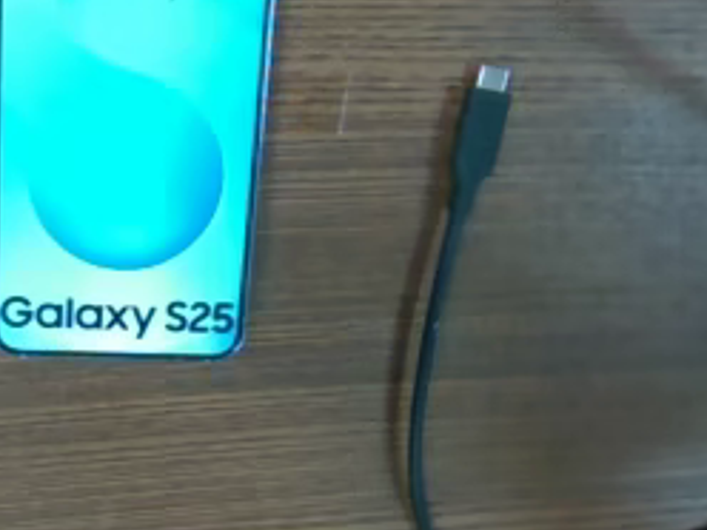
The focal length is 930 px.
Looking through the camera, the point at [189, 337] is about 0.253 metres away.
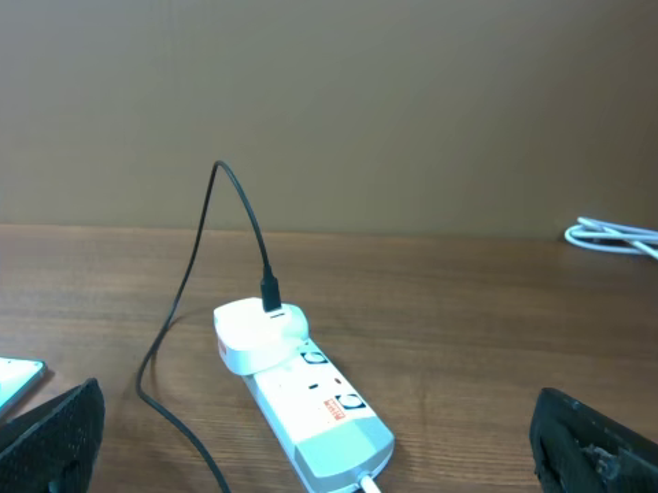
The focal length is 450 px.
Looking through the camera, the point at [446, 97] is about 0.565 metres away.
